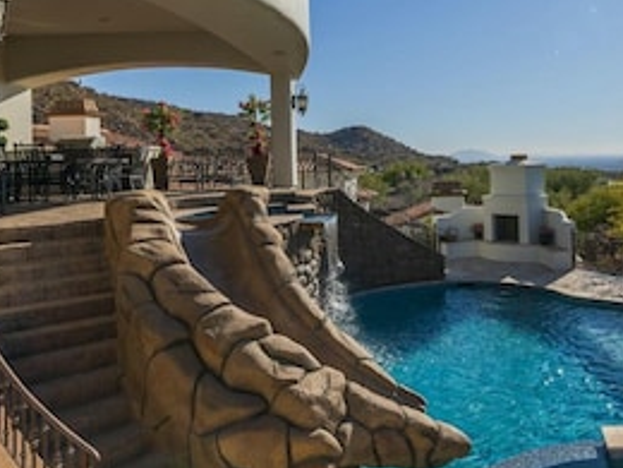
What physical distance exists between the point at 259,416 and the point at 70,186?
745cm

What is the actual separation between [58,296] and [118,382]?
1.18 m

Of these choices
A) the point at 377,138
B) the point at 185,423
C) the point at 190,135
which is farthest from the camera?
the point at 377,138

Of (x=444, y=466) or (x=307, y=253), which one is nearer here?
(x=444, y=466)

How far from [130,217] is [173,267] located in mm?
825

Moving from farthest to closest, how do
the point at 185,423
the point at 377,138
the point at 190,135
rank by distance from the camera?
1. the point at 377,138
2. the point at 190,135
3. the point at 185,423

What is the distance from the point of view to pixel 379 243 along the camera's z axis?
16.4 metres

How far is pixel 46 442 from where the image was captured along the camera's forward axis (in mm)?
5812

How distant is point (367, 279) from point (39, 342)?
33.7 feet

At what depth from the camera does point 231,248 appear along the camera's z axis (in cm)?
841

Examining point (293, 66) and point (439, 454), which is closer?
point (439, 454)

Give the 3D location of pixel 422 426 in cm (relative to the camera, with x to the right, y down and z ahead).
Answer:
(130, 209, 696)

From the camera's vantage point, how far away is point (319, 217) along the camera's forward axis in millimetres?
11805

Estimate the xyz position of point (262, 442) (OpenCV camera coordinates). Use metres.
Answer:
(-0.33, 1.83, 6.11)

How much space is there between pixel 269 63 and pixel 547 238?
9380mm

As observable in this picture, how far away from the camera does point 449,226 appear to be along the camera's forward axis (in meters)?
19.1

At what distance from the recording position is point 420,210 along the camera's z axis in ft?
85.7

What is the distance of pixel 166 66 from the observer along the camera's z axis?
14420 millimetres

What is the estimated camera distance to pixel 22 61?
48.1 ft

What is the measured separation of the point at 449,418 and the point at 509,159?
10647 mm

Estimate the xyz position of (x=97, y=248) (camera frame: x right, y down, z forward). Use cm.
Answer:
(-222, 9, 783)

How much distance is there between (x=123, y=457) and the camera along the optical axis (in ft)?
20.9

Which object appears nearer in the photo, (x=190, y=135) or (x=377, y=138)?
(x=190, y=135)
